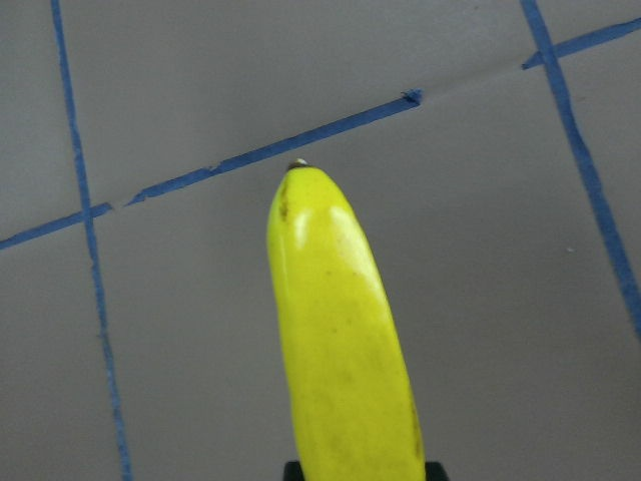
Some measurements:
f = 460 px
Query: Identify whichever of the surface at (406, 108) and the surface at (149, 50) lies farther from the camera.
(A) the surface at (149, 50) (B) the surface at (406, 108)
Result: (A) the surface at (149, 50)
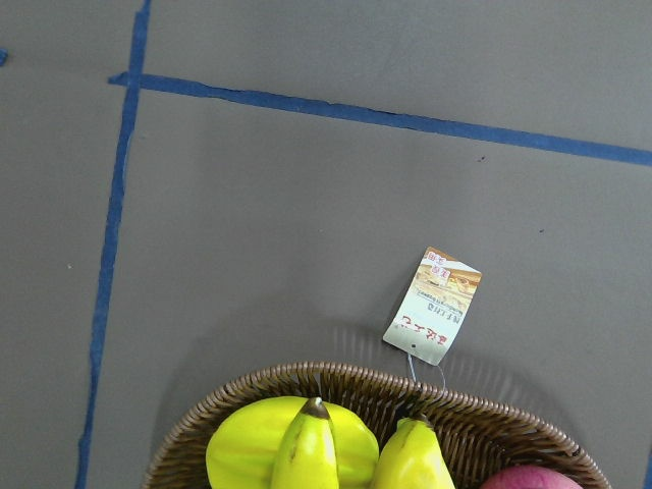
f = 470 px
Query: Identify whichever of the surface at (160, 321) and the surface at (415, 424) lies farther from the camera.
(A) the surface at (160, 321) (B) the surface at (415, 424)
Result: (A) the surface at (160, 321)
